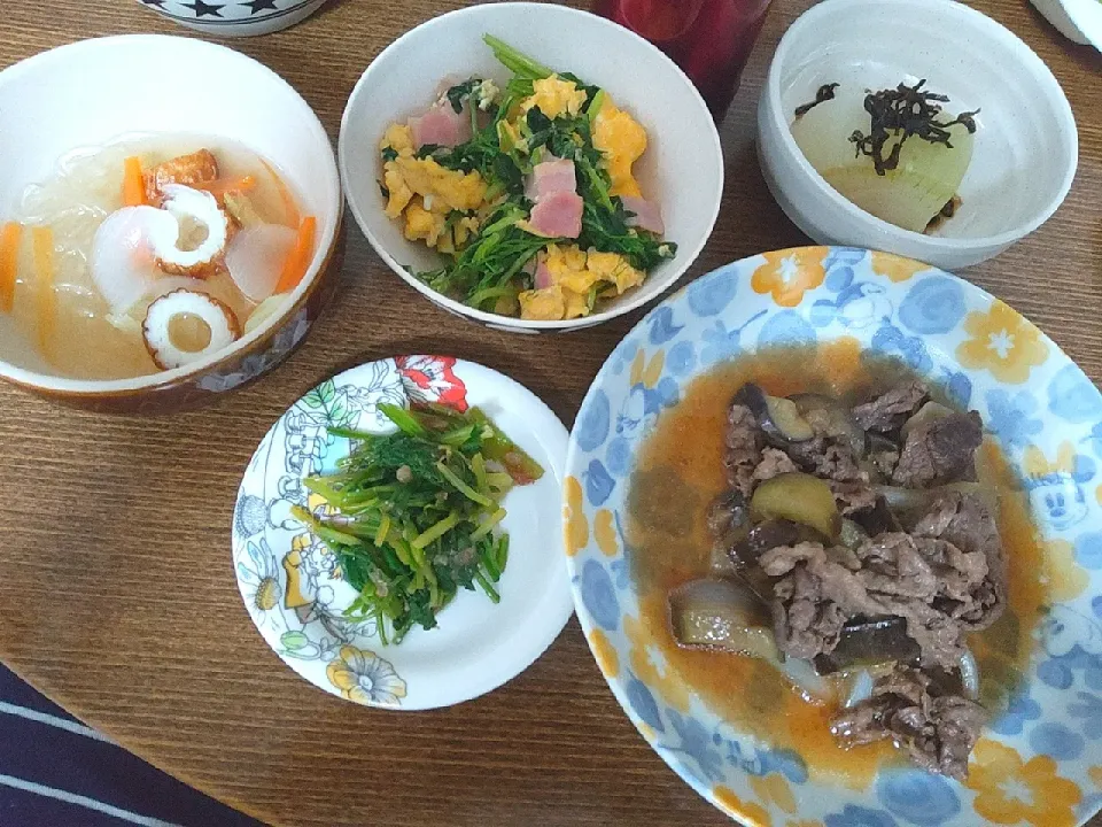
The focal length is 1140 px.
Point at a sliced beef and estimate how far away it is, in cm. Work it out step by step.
Pixel: (916, 721)
Edge pixels: (845, 710), (978, 736)
Size in the image = sqrt((978 - 845)^2 + (736 - 710)^2) = 136 px
Physical size ≈ 4.8 cm
Depth = focal length * physical size / size in the image = 1140 * 4.8 / 136 = 40.2 cm
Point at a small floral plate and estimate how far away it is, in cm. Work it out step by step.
Pixel: (319, 587)
Edge pixels: (361, 366), (433, 704)
Size in the image = sqrt((433 - 361)^2 + (704 - 366)^2) = 346 px
Physical size ≈ 12.6 cm
Depth = focal length * physical size / size in the image = 1140 * 12.6 / 346 = 41.5 cm
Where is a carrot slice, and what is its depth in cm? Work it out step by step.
Pixel: (45, 286)
Edge pixels: (41, 227), (47, 357)
Size in the image = sqrt((47 - 41)^2 + (357 - 227)^2) = 130 px
Physical size ≈ 4.9 cm
Depth = focal length * physical size / size in the image = 1140 * 4.9 / 130 = 43.0 cm
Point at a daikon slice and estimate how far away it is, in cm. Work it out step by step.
Pixel: (859, 172)
Edge pixels: (792, 124), (955, 193)
Size in the image = sqrt((955 - 792)^2 + (193 - 124)^2) = 177 px
Physical size ≈ 7.3 cm
Depth = focal length * physical size / size in the image = 1140 * 7.3 / 177 = 47.0 cm
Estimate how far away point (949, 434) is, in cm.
41.9
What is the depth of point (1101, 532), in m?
0.43
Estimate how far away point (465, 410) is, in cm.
44.1
